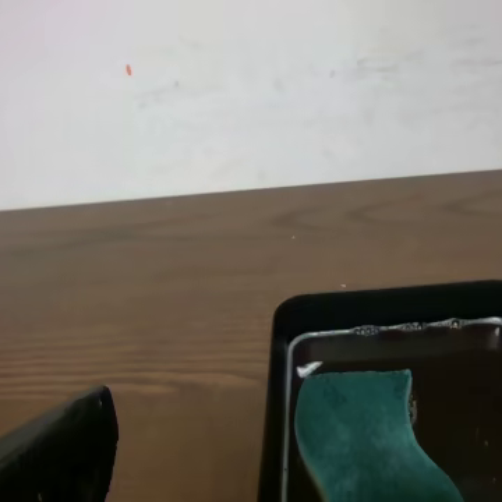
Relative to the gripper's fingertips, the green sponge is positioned 2.9 centimetres right, 13.0 centimetres down and 9.0 centimetres forward.
